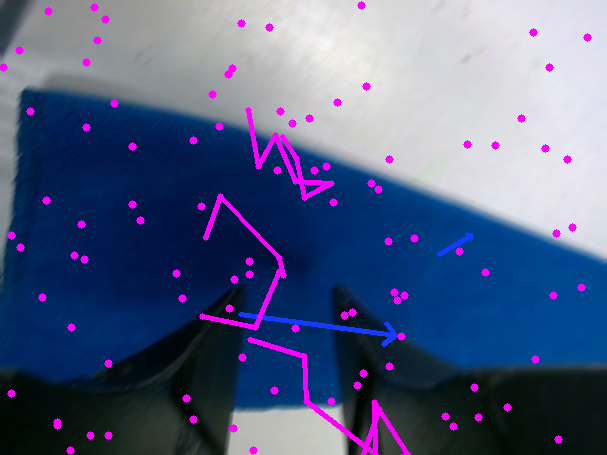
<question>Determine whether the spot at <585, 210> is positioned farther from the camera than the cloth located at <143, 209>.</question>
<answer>yes</answer>
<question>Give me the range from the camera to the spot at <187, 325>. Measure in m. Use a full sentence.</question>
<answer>In this image, the depth of the spot at <187, 325> is roughly 0.102 meters.</answer>
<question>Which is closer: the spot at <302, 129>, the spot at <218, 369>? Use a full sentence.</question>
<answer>Between the spot at <218, 369> and the spot at <302, 129>, the nearer to the camera turns out to be the spot at <218, 369>.</answer>
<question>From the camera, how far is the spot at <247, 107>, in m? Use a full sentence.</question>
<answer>The distance from the camera to the spot at <247, 107> is 0.139 meters.</answer>
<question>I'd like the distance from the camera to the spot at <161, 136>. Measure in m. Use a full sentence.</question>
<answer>From where the picture was taken, the spot at <161, 136> is about 0.125 meters away.</answer>
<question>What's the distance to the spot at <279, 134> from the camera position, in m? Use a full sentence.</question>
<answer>The spot at <279, 134> lies at roughly 0.148 meters from the camera.</answer>
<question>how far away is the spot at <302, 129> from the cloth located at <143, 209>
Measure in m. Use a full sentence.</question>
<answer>Measured point to point, the cloth located at <143, 209> and the spot at <302, 129> are 0.069 meters apart.</answer>
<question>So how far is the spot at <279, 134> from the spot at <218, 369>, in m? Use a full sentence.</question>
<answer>The segment joining the spot at <279, 134> and the spot at <218, 369> has a length of 0.091 meters.</answer>
